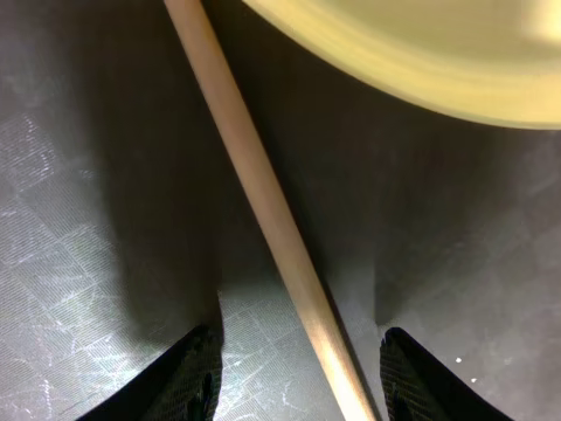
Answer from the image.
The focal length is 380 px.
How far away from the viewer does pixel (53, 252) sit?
About 8.7 cm.

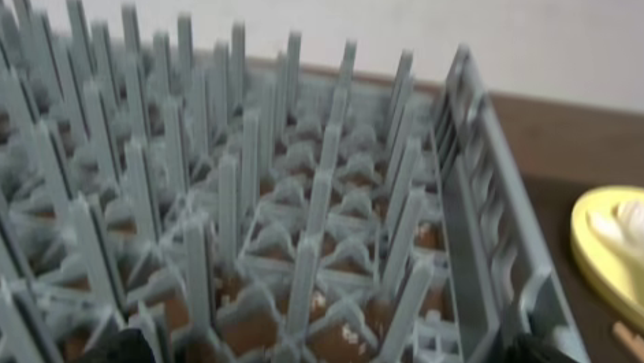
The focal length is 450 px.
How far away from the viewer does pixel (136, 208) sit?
About 27.8 cm.

